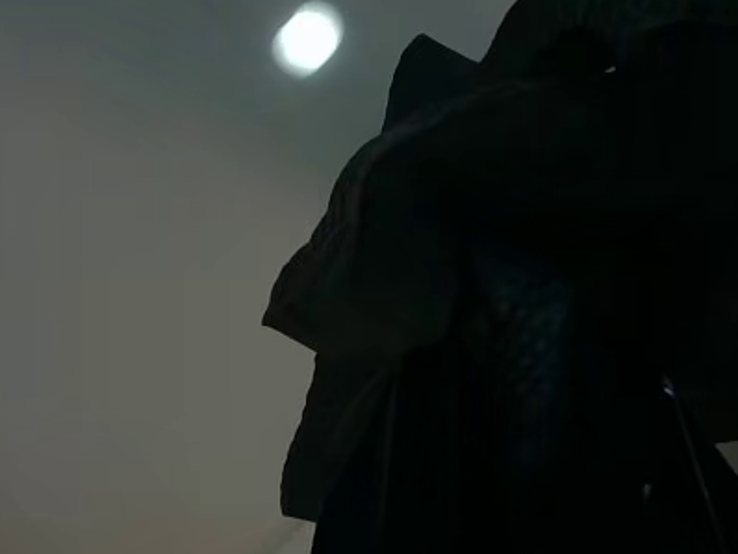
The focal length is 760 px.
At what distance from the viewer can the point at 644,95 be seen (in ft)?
0.236

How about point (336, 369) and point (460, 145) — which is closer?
point (460, 145)

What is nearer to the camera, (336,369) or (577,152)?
(577,152)

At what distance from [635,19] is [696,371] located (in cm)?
4.4

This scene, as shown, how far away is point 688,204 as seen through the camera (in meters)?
0.076

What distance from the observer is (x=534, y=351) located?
0.294ft

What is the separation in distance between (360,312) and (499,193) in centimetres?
2.3

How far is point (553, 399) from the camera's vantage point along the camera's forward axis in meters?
0.087

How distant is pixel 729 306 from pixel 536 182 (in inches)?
1.20

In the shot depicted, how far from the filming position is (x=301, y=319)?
0.358 feet

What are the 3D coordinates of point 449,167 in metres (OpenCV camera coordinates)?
(0.009, -0.012, 0.082)

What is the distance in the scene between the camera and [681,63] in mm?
70

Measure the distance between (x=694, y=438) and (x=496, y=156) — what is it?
0.122 feet

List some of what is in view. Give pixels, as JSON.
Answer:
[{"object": "dark crumpled scrap", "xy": [625, 234]}]

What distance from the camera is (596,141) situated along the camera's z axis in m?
0.075

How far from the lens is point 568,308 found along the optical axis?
0.090m

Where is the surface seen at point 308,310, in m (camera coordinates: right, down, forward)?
(-0.008, 0.004, 0.104)
